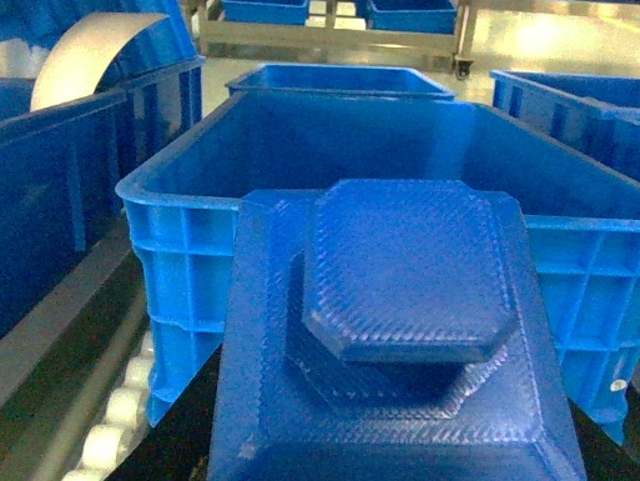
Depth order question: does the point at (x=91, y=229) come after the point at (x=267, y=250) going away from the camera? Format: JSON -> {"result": true}
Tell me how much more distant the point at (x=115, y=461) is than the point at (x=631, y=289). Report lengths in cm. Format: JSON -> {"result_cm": 5.6}
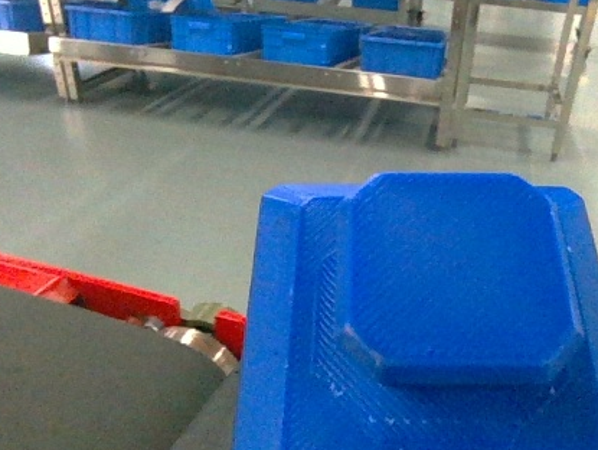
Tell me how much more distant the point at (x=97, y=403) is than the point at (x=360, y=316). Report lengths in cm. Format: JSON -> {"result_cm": 31.9}
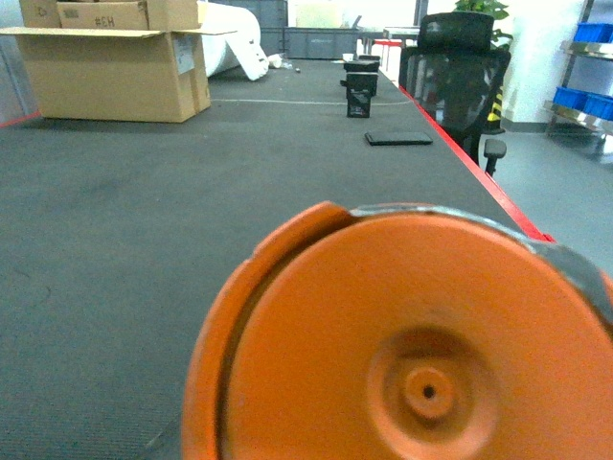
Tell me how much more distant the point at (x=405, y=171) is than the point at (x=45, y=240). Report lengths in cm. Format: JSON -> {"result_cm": 28.2}
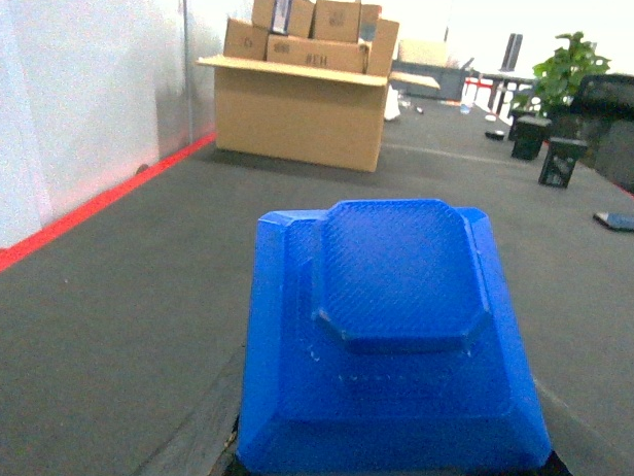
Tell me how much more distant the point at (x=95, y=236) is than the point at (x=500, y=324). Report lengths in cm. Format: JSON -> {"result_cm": 62.4}
